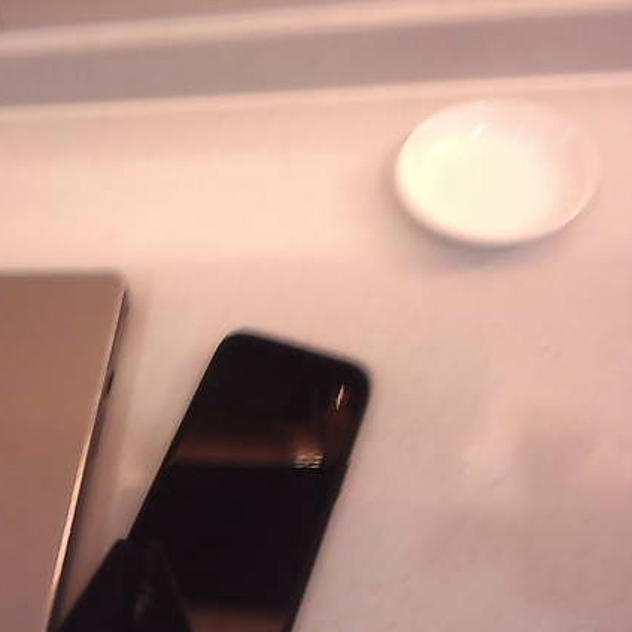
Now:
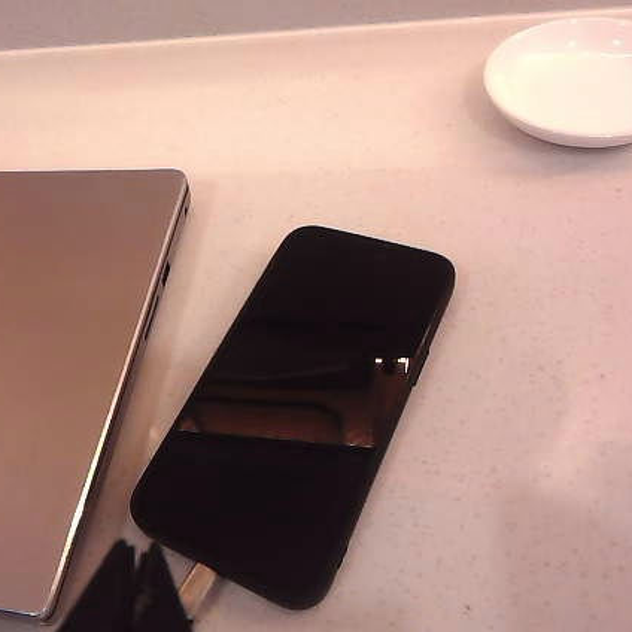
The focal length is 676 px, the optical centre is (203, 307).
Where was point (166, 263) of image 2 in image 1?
[109, 372]
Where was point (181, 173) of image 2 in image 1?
[120, 276]
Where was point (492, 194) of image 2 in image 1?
[408, 289]
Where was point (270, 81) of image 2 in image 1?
[200, 156]
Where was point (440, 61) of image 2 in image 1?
[360, 138]
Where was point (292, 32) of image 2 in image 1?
[220, 99]
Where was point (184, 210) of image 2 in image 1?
[124, 312]
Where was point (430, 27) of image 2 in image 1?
[350, 97]
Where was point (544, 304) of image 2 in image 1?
[453, 408]
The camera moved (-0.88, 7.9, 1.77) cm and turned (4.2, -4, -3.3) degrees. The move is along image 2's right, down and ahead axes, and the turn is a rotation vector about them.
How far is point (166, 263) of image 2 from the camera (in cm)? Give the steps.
In image 1: (109, 372)
Lens distortion: small
Without the rotation = (109, 372) rotated by (-4.2, 4, 3.3) degrees = (151, 418)
Shift in y = 418 - 263 = 155 px
Pixels from centre = 418 - 307 = 111 px
Depth = (focal length · move down - pixels from centre · move ahead) / shift = (676 · 7.9 - 111 · 1.77) / 155 = (5340.4 - 196.47) / 155 = 5143.93 / 155 = 33.2 cm
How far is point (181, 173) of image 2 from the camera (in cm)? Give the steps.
In image 1: (120, 276)
Lens distortion: small
Without the rotation = (120, 276) rotated by (-4.2, 4, 3.3) degrees = (168, 322)
Shift in y = 322 - 173 = 149 px
Pixels from centre = 322 - 307 = 15 px
Depth = (focal length · move down - pixels from centre · move ahead) / shift = (676 · 7.9 - 15 · 1.77) / 149 = (5340.4 - 26.55) / 149 = 5313.85 / 149 = 35.7 cm
